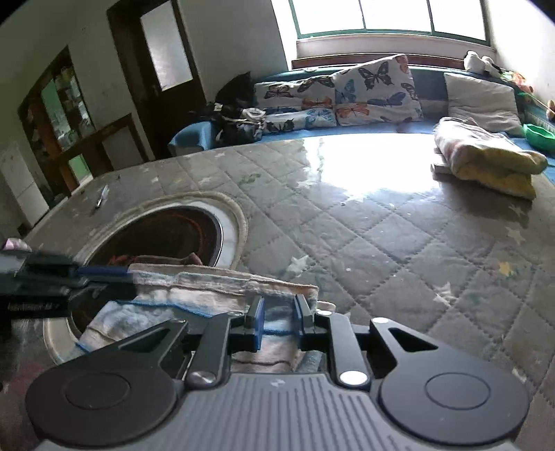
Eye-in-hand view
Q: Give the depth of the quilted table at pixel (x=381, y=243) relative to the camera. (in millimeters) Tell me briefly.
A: Maybe 227 mm.
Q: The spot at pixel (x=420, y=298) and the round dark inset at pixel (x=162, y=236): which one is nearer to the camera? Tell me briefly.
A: Going with the spot at pixel (x=420, y=298).
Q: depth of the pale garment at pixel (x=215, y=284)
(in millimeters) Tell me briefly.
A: Roughly 175 mm.
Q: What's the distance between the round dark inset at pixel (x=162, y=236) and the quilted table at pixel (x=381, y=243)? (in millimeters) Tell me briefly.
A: Roughly 272 mm.
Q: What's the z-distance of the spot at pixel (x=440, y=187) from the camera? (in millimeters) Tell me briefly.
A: That's 271 mm.
